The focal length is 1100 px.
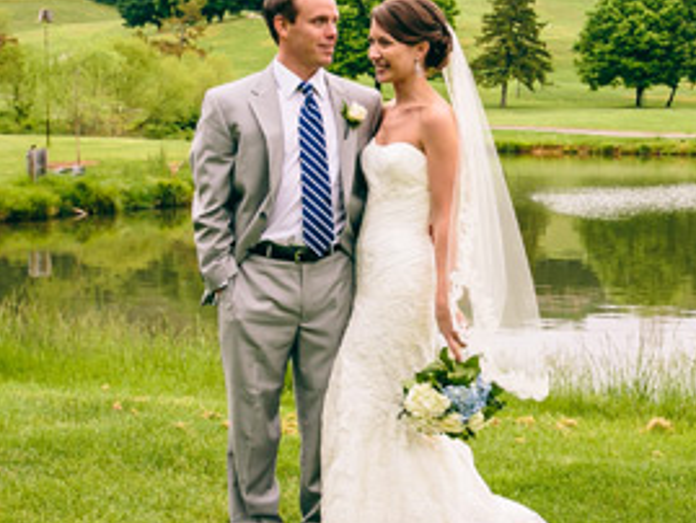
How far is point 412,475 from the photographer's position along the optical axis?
15.4ft

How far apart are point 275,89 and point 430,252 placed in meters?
0.96

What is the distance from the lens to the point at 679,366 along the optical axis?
10.7 metres

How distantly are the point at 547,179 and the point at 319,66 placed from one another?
3048 centimetres

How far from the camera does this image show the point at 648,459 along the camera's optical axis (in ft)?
20.9

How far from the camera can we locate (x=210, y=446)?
6792mm

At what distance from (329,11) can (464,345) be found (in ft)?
5.19

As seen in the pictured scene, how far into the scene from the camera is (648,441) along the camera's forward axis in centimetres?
701

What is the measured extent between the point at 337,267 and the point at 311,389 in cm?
54

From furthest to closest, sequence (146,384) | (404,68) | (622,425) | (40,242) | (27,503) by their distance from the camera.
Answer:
(40,242) > (146,384) > (622,425) > (27,503) > (404,68)

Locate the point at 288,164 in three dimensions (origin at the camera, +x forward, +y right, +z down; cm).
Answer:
(471, -25, -41)

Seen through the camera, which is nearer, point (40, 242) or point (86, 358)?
point (86, 358)

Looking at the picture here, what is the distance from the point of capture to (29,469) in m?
6.35

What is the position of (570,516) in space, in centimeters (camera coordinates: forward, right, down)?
(542, 110, 126)

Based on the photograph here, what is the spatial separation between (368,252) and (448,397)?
714mm

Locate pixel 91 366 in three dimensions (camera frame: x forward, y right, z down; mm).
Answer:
(10926, -2403, 982)

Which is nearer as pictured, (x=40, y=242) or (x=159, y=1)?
(x=40, y=242)

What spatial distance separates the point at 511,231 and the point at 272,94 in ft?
4.35

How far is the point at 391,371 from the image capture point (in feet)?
15.4

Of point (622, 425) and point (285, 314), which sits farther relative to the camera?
point (622, 425)

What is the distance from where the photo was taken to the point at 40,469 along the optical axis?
6.36 meters

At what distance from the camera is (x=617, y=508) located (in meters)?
5.51

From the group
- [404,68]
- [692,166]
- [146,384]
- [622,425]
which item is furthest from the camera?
[692,166]
